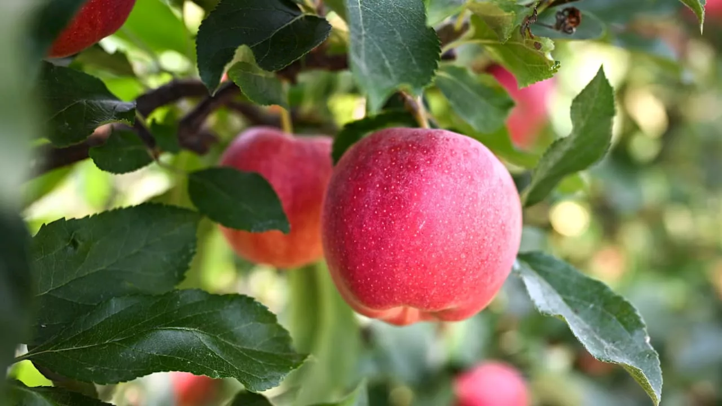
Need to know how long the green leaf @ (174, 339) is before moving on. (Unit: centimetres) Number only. 10.0
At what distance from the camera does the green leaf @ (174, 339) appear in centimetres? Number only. 36.3
